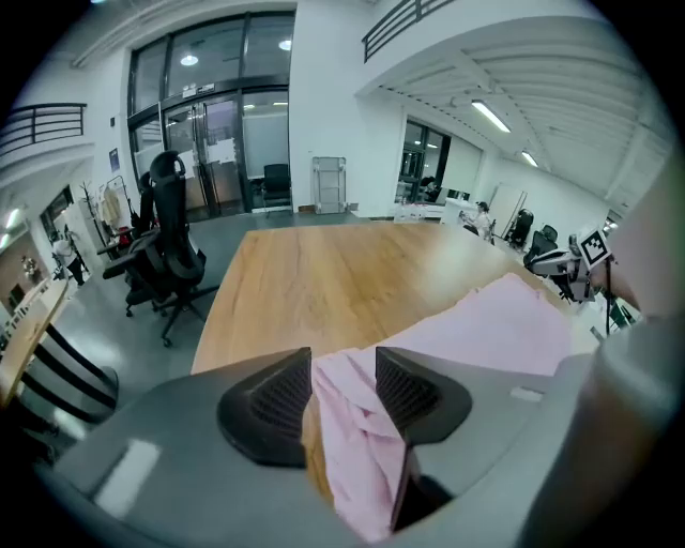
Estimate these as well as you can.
Where along the depth axis is the point at (309, 172), counting from the camera?
From the lens, the point at (309, 172) is about 2.85 m away.
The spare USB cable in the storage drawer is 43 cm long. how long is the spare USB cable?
43 cm
How far does the camera sit from the pink garment near (482, 326)?
The distance from the camera to the pink garment near (482, 326) is 0.23 m.
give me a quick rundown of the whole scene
A gripper is working over a wooden table in a bright, white-walled workspace with soft pink fabric in front of it. Office chairs stand around the room, and there are tall glass doors at the back. Railings run along the upper level, and a few people are visible in the background.
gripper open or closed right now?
The gripper is open, with a gap between its two black fingers.
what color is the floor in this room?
The floor is a grey-green color.
